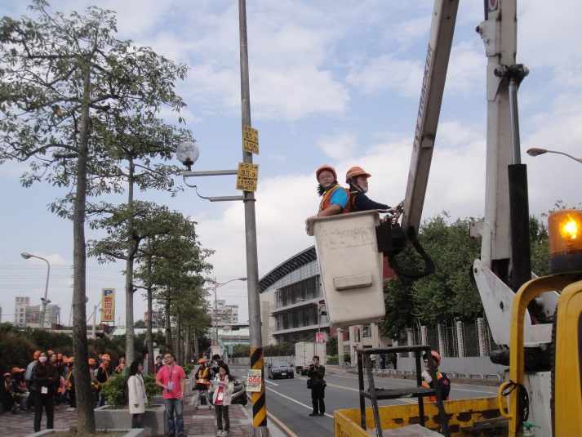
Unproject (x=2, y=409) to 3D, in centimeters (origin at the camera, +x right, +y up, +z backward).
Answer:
(-820, -542, -1698)

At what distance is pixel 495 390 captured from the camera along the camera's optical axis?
25.0 meters

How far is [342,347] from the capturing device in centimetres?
7012

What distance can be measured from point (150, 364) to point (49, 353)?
1022 cm

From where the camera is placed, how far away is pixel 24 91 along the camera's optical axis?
9961 millimetres

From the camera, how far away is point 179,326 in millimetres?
37781

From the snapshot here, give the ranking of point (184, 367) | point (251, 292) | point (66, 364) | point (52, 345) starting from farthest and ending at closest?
point (184, 367), point (52, 345), point (66, 364), point (251, 292)

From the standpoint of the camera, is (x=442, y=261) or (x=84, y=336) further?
(x=442, y=261)

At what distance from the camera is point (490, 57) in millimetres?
4199

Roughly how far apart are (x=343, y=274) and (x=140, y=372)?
969 centimetres

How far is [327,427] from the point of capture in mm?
15266

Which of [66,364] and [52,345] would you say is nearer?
[66,364]

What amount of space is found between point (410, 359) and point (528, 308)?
130 ft

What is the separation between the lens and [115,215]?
714 inches

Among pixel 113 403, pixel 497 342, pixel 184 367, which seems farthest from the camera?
pixel 184 367

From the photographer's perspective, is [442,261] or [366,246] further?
[442,261]

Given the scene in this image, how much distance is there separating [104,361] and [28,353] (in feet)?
16.2

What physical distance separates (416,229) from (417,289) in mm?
39601

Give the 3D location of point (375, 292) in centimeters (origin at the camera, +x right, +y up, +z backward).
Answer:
(57, -50, -400)

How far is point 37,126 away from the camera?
35.2 ft

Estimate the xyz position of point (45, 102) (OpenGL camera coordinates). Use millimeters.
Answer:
(-4214, 1988, -10266)

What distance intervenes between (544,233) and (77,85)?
34.6 meters

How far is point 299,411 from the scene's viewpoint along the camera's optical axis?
782 inches
